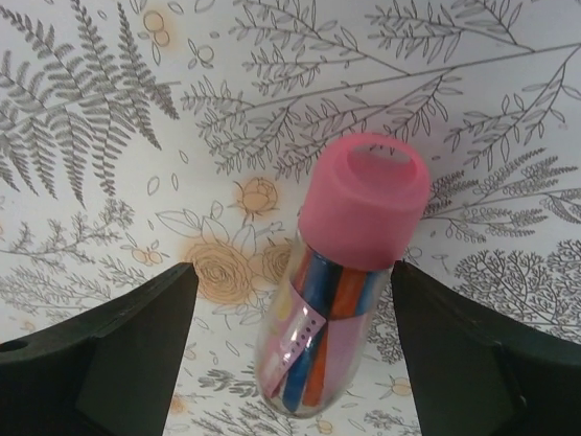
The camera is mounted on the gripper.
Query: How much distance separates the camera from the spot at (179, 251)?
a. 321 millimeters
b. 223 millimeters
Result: b. 223 millimeters
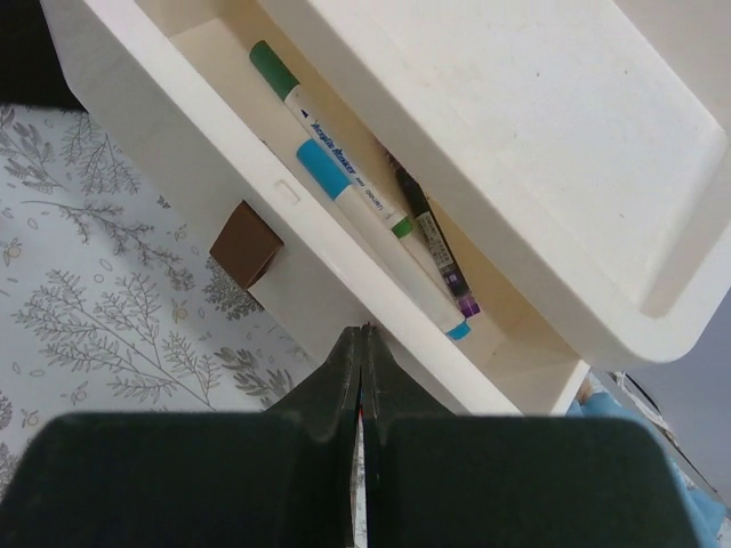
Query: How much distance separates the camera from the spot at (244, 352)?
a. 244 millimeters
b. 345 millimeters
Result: b. 345 millimeters
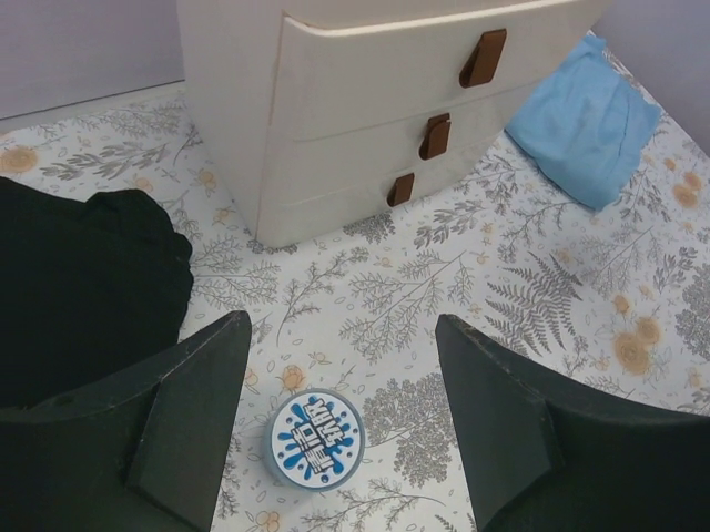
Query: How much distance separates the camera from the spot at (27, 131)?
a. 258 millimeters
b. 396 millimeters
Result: b. 396 millimeters
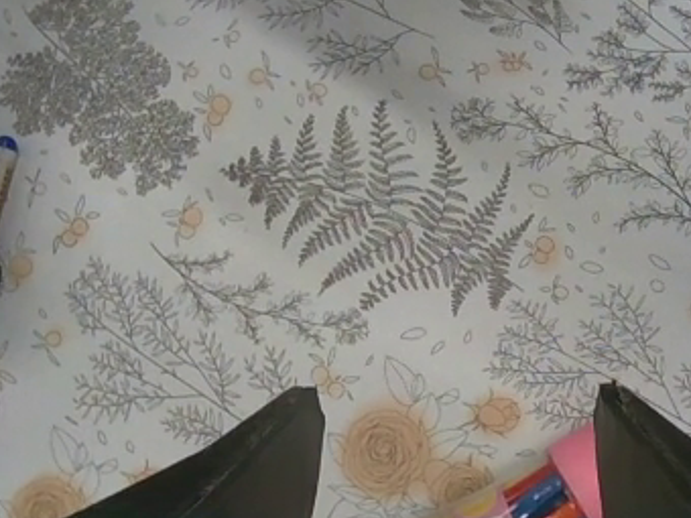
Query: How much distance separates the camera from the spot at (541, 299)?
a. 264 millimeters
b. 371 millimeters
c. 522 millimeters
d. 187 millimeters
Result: b. 371 millimeters
